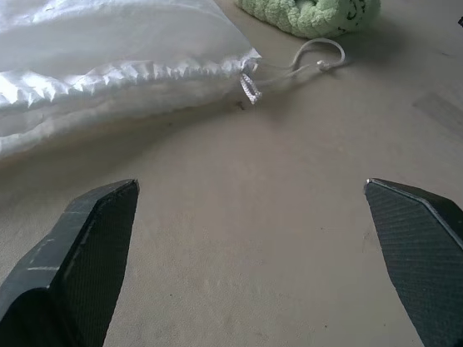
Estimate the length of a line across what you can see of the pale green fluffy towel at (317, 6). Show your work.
Physical span ~ 13.5 cm
Edges: (239, 6), (379, 6)
Span in pixels = 379 - 239 = 140 px
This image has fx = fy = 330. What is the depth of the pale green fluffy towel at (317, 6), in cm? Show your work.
Distance from the camera = focal length * physical span / span in pixels = 330 * 13.5 / 140 = 31.8 cm
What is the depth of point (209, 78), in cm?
22.8
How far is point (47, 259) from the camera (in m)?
0.061
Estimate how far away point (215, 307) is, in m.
0.164
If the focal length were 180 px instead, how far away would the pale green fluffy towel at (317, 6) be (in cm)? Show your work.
Distance from the camera = focal length * physical span / span in pixels = 180 * 13.5 / 140 = 17.4 cm
